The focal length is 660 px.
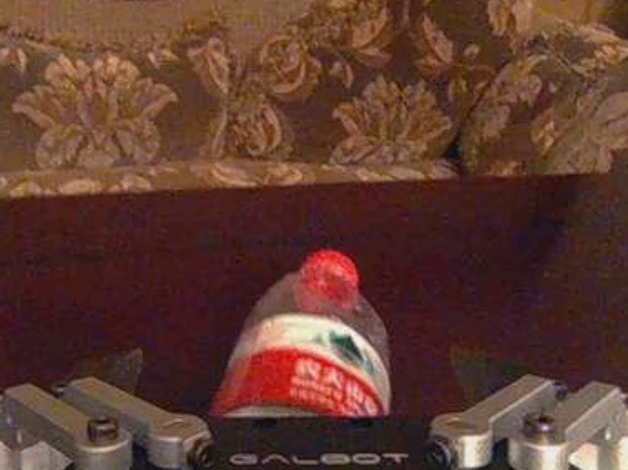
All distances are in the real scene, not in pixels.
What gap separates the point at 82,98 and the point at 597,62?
42.21 inches

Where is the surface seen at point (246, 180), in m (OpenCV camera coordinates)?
(-0.142, -0.115, 1.354)

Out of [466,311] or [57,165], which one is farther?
[57,165]

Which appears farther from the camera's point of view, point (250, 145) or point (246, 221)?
point (250, 145)

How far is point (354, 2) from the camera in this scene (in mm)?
1432

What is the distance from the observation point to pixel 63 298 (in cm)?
33.1

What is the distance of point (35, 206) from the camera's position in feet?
1.302

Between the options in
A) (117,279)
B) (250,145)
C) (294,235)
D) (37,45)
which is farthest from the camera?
(250,145)

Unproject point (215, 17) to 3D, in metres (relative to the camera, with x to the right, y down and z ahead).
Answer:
(-0.222, -0.488, 1.434)

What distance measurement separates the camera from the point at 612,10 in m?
2.695

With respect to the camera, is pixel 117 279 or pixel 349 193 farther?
pixel 349 193

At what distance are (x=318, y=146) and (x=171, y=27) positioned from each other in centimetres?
41.3

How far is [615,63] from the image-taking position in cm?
134.9

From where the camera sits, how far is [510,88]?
143.2cm

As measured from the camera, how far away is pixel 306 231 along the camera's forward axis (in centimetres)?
42.1

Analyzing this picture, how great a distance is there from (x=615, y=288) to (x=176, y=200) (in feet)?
0.934

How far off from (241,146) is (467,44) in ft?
1.877

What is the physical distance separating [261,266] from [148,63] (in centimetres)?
105.4

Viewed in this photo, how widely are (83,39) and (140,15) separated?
0.158m

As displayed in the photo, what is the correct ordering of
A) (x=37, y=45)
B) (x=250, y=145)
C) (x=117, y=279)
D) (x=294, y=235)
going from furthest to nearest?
1. (x=250, y=145)
2. (x=37, y=45)
3. (x=294, y=235)
4. (x=117, y=279)

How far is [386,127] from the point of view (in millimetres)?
1483

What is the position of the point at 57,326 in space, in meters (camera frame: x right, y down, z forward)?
(-0.126, 0.045, 0.314)

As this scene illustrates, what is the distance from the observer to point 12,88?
1.180m
